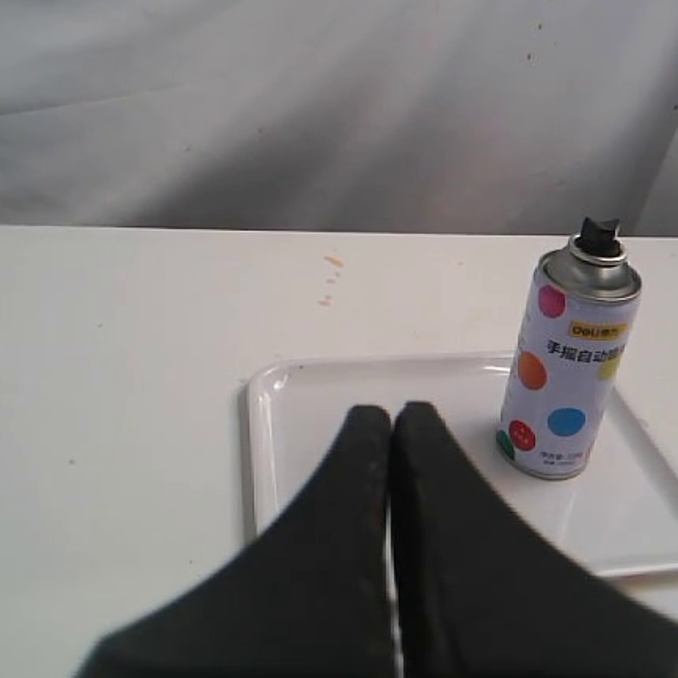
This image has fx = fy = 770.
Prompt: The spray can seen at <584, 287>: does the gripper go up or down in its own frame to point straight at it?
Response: Down

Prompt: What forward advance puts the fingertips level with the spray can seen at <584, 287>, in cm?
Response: Around 29.6 cm

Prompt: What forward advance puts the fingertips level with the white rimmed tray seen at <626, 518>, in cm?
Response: Around 28.6 cm

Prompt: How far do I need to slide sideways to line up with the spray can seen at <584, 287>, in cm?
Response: Right: 10.7 cm

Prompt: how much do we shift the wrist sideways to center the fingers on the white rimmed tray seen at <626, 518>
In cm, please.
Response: Right: 14.2 cm

